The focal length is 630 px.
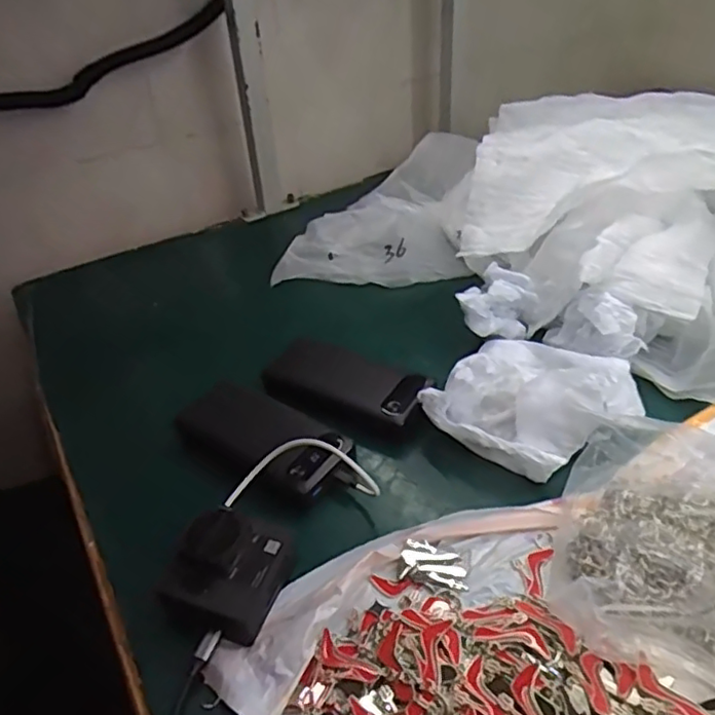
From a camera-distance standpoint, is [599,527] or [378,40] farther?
[378,40]

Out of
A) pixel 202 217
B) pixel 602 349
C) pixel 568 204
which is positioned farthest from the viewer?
pixel 202 217

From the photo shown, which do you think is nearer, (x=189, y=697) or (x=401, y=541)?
(x=189, y=697)

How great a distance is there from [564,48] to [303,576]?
1.095 meters

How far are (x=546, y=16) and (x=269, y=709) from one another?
3.819ft

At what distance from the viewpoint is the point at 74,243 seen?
3.124ft

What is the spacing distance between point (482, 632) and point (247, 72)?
0.706 m

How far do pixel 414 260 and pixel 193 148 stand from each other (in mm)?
427

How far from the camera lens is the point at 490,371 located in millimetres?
546

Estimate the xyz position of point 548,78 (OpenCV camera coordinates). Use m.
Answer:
(0.359, -0.526, 1.194)

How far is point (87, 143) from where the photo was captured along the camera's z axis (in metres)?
0.854

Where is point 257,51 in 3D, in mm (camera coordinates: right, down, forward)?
(-127, -389, 806)

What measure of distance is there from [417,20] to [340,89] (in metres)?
0.163

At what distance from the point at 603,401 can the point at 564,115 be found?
0.443m

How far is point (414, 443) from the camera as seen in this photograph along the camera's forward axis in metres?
0.558

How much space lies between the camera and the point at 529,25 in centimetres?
111.8

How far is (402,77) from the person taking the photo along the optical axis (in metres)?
1.063

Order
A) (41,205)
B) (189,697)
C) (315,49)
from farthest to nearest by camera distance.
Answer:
1. (315,49)
2. (41,205)
3. (189,697)

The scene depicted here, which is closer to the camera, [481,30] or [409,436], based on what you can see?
[409,436]

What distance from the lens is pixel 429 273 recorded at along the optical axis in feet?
2.453

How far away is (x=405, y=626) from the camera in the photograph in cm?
41.2

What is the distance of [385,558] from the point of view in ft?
1.482

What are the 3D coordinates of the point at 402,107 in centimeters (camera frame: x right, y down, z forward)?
(7.7, -43.1, 109.2)
